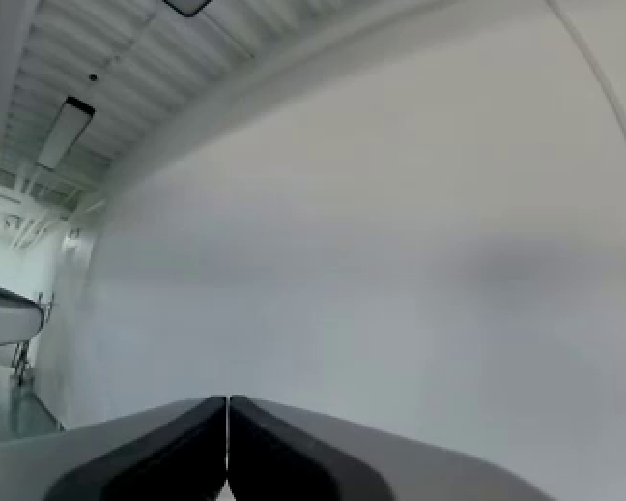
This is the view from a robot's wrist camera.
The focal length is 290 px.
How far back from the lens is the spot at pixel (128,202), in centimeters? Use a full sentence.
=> The depth of the spot at pixel (128,202) is 179.2cm.
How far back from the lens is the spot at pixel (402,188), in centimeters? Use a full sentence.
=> The depth of the spot at pixel (402,188) is 79.5cm.
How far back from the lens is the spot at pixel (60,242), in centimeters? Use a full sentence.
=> The depth of the spot at pixel (60,242) is 262.1cm.
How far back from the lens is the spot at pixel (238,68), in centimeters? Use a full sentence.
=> The depth of the spot at pixel (238,68) is 147.4cm.
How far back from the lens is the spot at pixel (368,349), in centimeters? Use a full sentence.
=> The depth of the spot at pixel (368,349) is 71.8cm.
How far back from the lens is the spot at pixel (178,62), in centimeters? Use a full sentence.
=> The depth of the spot at pixel (178,62) is 141.5cm.
